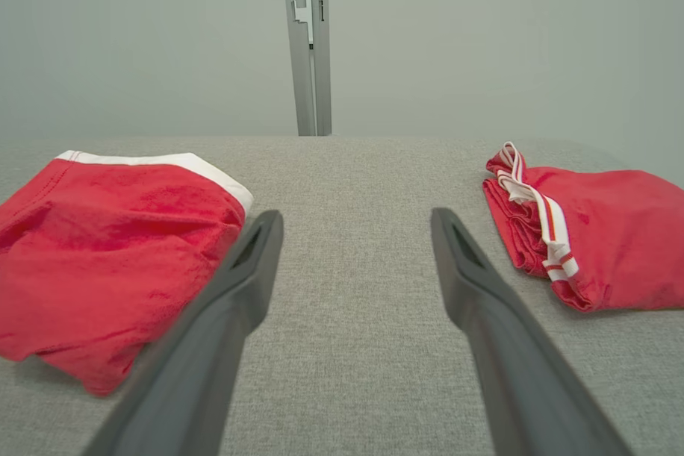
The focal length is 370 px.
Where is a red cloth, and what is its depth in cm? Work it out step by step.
Pixel: (92, 254)
Edges: (17, 360), (162, 156)
Span in the image = √((162 - 17)² + (360 - 156)²) = 250 px
Physical span ≈ 14.9 cm
Depth = focal length · physical span / span in the image = 370 · 14.9 / 250 = 22.1 cm
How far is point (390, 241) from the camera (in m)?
0.29
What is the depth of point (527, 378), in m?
0.06
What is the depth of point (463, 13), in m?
0.66
